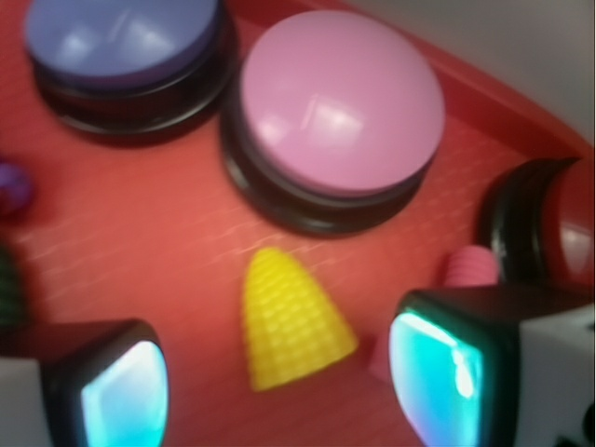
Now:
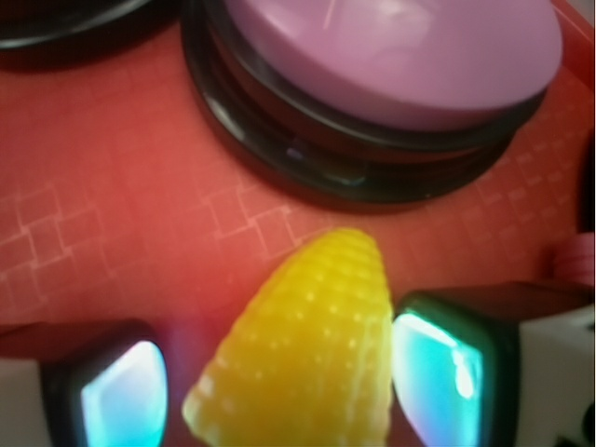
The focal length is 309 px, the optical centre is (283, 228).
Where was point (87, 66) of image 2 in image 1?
[157, 146]
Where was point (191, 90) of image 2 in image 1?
[222, 163]
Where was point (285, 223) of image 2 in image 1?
[278, 244]
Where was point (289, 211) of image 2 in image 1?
[280, 237]
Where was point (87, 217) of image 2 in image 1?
[161, 239]
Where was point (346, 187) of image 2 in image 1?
[312, 224]
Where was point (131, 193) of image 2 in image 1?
[187, 225]
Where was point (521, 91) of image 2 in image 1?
[397, 177]
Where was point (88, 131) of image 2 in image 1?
[160, 187]
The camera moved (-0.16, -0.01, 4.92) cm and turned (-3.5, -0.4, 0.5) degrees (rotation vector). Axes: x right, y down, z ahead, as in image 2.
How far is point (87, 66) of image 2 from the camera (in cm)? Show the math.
Match in image 1: (157, 146)
Lens distortion: too large to triangulate
Estimated depth ≈ 7.2 cm
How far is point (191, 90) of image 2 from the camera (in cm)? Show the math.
Match in image 1: (222, 163)
Lens distortion: small
With the camera's turn undone = (222, 163) rotated by (3.5, 0.4, -0.5) degrees = (223, 144)
Disparity in y = 144 - 90 = 54 px
Pixels from centre = 144 - 228 = -84 px
Depth = (focal length * move down - pixels from centre * move ahead) / disparity = (309 * (-0.01) - (-84) * 4.92) / 54 = (-3.09 - (-413.28)) / 54 = 410.19 / 54 = 7.6 cm
